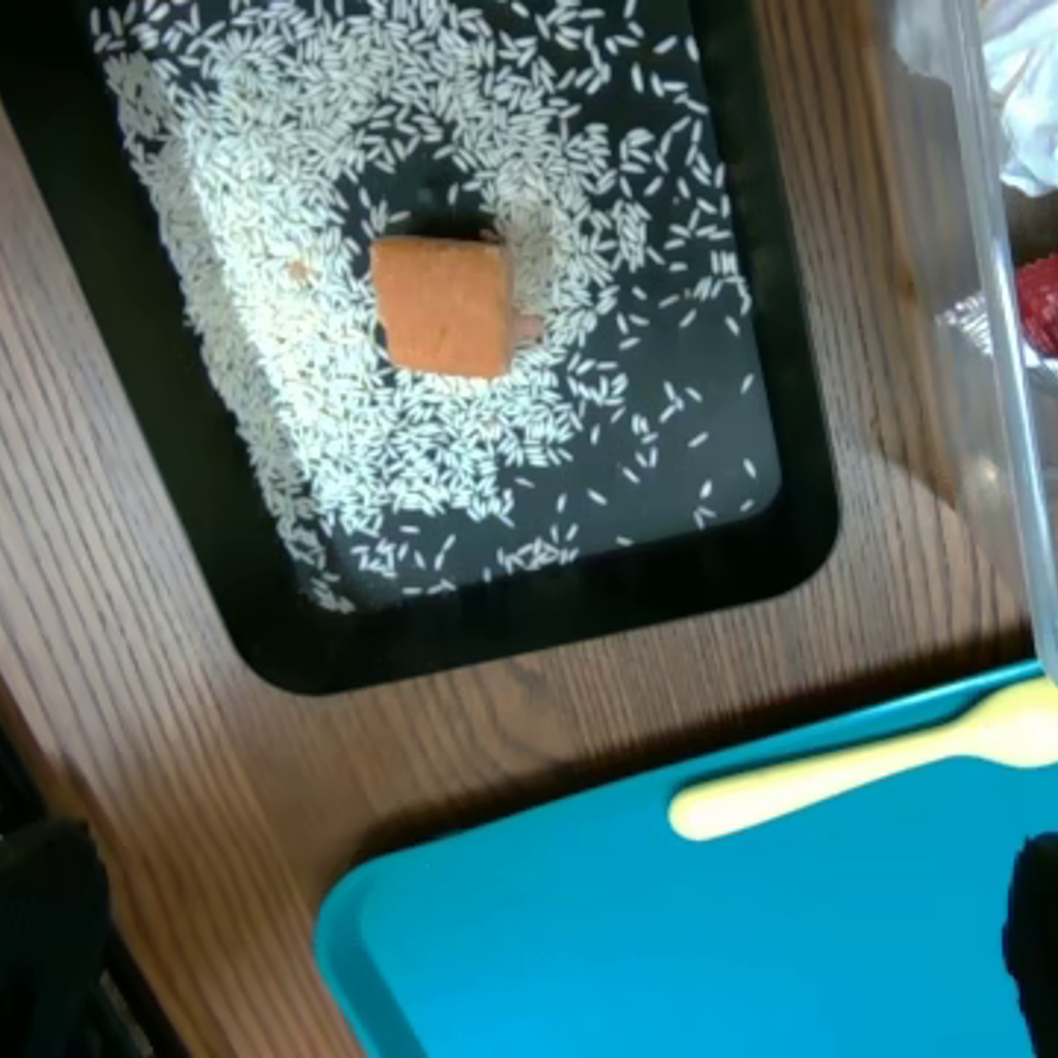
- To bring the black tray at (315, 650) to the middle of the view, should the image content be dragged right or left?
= right
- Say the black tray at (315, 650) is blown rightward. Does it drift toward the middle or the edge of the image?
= the middle
